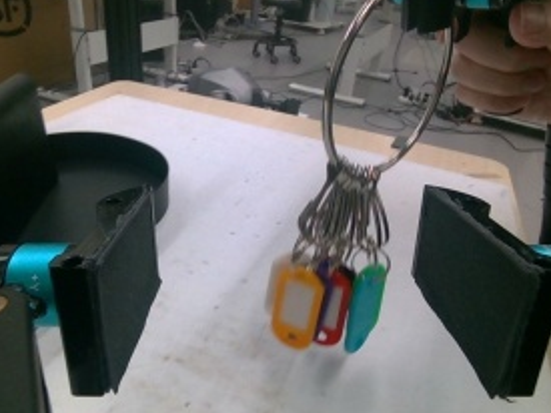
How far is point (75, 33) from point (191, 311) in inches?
83.57

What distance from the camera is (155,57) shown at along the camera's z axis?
9.169ft

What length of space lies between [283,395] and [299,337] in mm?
42

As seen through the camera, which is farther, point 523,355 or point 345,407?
point 345,407

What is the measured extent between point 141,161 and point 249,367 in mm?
233

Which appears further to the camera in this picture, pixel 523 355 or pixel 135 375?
pixel 135 375

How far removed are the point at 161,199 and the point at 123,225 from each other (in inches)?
10.31

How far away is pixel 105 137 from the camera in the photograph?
0.402 metres

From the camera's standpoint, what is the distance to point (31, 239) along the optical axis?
0.308m

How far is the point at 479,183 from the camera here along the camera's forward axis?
485 millimetres

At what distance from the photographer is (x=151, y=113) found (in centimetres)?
54.4

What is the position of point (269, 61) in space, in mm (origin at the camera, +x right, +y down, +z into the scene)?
(-52, -1126, 3391)

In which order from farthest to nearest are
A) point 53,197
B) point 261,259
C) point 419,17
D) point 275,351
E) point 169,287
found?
point 53,197
point 261,259
point 169,287
point 275,351
point 419,17

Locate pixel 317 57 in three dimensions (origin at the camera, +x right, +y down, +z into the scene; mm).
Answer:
(339, -1224, 3612)

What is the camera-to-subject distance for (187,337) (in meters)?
0.251

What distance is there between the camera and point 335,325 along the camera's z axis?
21.0 centimetres

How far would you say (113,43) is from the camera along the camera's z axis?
1291mm

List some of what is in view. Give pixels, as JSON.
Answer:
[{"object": "ring", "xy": [385, 71]}]
